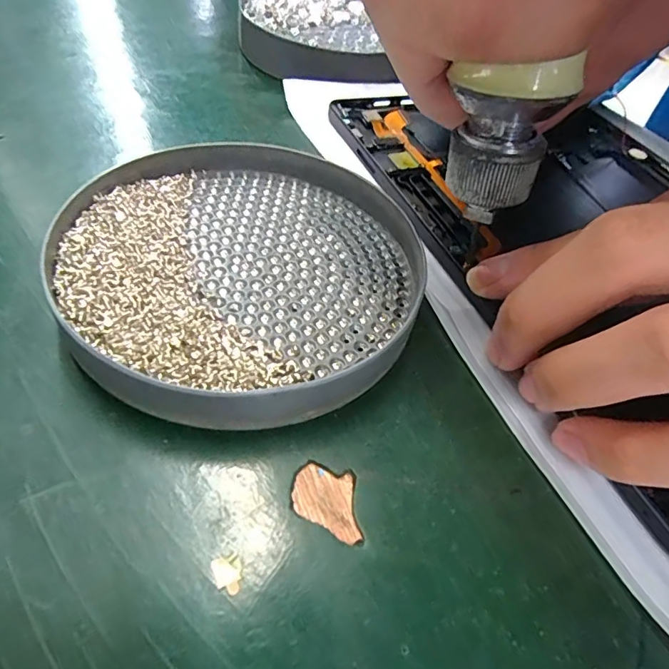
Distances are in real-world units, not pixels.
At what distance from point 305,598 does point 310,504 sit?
0.071 ft

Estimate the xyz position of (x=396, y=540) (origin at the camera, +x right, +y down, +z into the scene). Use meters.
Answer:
(0.015, 0.050, 0.117)

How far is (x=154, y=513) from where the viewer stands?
0.374 feet

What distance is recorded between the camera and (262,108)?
248 mm

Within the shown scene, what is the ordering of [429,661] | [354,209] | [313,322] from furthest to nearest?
[354,209] > [313,322] > [429,661]

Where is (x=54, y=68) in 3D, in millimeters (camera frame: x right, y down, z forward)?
(-146, -138, 252)

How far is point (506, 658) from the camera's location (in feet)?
0.344

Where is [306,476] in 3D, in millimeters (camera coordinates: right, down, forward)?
(-7, 37, 126)

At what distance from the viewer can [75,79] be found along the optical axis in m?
0.248

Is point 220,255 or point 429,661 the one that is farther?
point 220,255

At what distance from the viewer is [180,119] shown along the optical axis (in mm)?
232

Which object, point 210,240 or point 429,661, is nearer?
point 429,661

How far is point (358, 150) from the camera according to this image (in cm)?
22.5

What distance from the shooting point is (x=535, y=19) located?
0.336ft

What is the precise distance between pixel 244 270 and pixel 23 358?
0.068 m

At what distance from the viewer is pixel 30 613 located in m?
0.098

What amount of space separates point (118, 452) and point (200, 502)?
2.5 centimetres

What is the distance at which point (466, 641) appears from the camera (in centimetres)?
10.6

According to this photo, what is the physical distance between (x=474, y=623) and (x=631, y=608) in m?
0.039

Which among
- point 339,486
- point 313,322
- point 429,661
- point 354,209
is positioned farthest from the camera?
point 354,209

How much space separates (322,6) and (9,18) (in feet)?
0.611

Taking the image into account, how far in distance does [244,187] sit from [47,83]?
0.137m

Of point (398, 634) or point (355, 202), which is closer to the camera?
point (398, 634)
